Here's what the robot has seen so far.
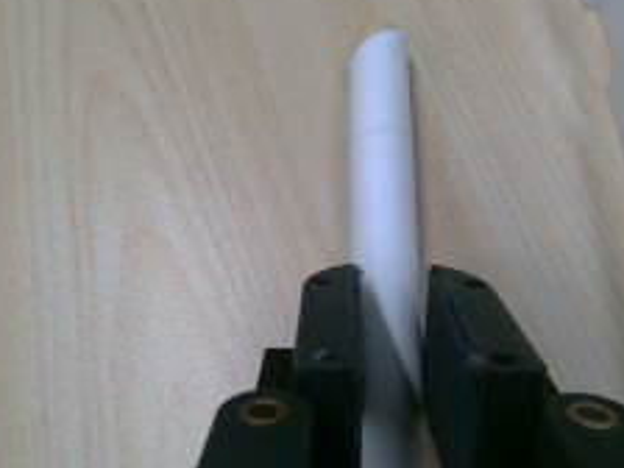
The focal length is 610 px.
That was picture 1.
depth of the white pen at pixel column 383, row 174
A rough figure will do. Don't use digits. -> eleven centimetres
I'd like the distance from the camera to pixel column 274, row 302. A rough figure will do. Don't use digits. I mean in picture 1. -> twelve centimetres
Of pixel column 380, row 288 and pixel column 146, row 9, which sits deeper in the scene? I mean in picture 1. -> pixel column 146, row 9
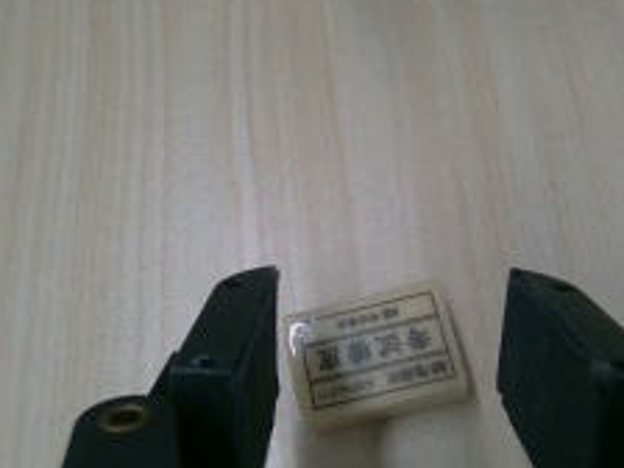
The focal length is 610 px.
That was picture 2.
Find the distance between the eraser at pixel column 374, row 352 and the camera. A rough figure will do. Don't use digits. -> eleven centimetres
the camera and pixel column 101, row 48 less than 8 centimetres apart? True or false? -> false
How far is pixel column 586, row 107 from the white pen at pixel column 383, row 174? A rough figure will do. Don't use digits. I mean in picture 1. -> six centimetres
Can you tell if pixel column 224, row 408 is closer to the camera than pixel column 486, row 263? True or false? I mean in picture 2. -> true
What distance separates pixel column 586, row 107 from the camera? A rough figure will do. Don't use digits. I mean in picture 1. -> thirteen centimetres
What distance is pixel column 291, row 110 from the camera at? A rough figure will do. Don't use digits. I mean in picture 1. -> fourteen centimetres
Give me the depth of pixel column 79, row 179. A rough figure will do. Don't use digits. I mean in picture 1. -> fourteen centimetres
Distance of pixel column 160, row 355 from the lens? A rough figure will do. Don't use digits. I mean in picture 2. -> thirteen centimetres
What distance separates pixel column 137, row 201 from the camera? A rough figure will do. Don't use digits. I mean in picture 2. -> fifteen centimetres
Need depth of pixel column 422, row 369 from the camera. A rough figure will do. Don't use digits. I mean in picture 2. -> eleven centimetres
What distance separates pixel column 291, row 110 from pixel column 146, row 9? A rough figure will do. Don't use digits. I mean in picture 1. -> five centimetres
